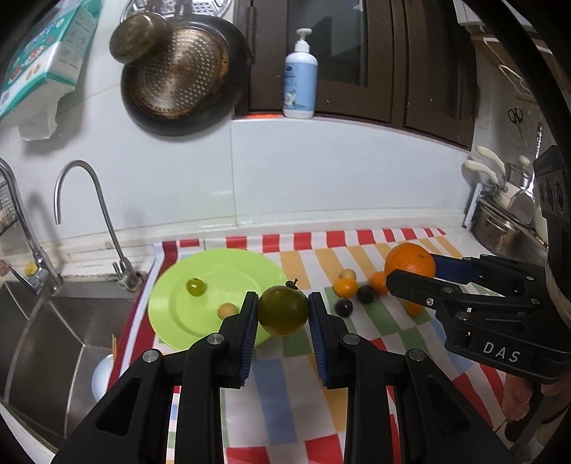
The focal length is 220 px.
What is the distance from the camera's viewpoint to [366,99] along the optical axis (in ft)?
1.280

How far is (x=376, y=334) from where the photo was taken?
0.875 ft

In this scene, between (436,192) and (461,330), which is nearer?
(461,330)

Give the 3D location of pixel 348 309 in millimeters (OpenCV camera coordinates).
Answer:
(92, 94, 288)

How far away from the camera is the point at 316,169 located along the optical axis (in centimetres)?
40.0

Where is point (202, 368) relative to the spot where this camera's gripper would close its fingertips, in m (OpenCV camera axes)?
(-0.025, 0.005, -0.073)

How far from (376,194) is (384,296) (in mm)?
239

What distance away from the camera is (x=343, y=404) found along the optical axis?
187 millimetres

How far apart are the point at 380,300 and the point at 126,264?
1.453 feet

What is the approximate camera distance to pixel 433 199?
49.5 centimetres

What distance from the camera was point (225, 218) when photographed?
420 mm

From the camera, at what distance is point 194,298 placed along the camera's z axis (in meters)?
0.312

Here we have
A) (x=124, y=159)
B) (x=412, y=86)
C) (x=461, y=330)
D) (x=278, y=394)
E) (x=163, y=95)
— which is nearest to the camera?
(x=461, y=330)

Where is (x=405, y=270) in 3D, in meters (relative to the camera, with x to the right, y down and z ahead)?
(0.085, 0.020, 0.136)

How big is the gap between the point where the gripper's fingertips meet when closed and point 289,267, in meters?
0.260

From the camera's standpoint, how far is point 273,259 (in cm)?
41.0

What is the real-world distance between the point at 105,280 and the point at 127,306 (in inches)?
4.40

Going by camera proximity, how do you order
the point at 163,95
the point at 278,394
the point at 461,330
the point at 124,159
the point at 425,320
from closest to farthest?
the point at 461,330
the point at 278,394
the point at 163,95
the point at 425,320
the point at 124,159

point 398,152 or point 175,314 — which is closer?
point 175,314

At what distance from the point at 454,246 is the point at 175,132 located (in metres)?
0.679

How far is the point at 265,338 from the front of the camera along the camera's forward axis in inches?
9.71

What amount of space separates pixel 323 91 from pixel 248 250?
367 mm

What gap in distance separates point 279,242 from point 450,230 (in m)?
0.526

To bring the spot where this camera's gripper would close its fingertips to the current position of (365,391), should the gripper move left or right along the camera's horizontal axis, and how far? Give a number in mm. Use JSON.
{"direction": "right", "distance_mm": 24}

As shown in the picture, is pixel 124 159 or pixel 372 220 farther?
pixel 372 220

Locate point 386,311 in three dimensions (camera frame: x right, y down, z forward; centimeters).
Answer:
(15.9, 10.7, 30.0)

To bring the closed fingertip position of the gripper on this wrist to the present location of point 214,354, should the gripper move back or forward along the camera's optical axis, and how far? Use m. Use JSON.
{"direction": "back", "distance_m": 0.064}
